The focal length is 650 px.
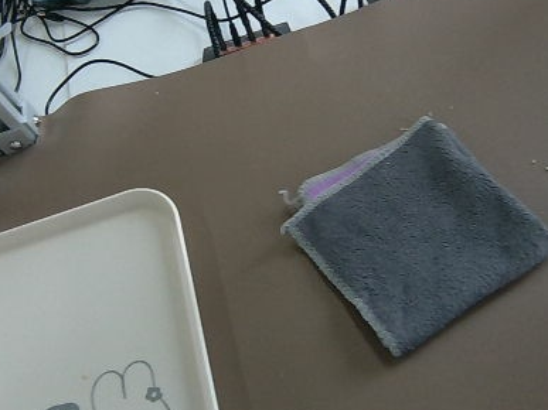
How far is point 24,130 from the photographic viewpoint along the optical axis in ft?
1.699

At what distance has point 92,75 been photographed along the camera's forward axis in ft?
2.337

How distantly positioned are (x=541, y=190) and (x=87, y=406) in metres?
0.319

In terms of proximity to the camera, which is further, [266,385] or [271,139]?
[271,139]

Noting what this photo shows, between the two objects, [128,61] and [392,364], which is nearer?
[392,364]

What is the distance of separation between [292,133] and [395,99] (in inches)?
3.15

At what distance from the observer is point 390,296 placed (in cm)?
39.6

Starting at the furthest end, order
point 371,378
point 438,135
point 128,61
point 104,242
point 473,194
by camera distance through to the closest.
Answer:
point 128,61, point 104,242, point 438,135, point 473,194, point 371,378

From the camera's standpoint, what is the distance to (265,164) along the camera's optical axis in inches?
18.74

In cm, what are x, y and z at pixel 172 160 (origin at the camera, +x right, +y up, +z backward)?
(-7.8, 3.4, -49.7)

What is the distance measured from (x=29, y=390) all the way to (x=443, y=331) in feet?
0.873

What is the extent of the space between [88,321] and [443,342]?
23.2 centimetres

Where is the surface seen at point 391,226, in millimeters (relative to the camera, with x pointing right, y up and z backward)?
(75, -14, -421)

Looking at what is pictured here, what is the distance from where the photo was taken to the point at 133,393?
1.360ft

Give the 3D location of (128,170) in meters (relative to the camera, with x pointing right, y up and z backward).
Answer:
(-0.112, 0.027, -0.502)

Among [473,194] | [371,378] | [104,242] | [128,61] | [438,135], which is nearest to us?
[371,378]

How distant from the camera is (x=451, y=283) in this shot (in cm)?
39.1

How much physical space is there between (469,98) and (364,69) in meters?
0.082

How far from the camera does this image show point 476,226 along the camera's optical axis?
1.333ft

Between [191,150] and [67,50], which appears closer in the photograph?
[191,150]

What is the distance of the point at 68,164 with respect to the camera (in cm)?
51.7

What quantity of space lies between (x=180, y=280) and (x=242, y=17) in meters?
0.308

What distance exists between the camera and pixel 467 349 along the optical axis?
38.4 cm
